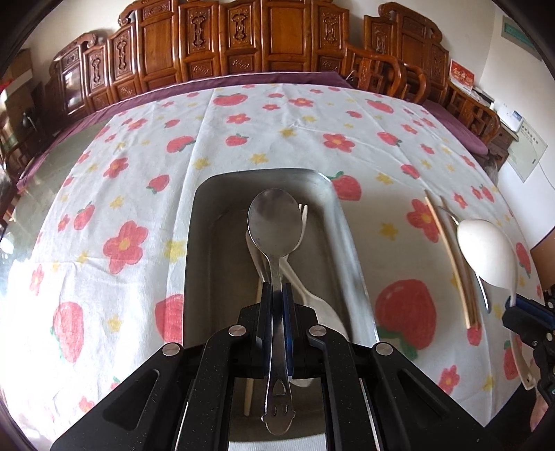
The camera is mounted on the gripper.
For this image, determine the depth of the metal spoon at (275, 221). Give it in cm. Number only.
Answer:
15
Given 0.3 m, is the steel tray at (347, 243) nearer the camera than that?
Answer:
yep
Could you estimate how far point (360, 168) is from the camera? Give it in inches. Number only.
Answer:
11
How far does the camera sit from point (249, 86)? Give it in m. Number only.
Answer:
0.46
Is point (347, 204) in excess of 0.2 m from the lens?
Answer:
yep
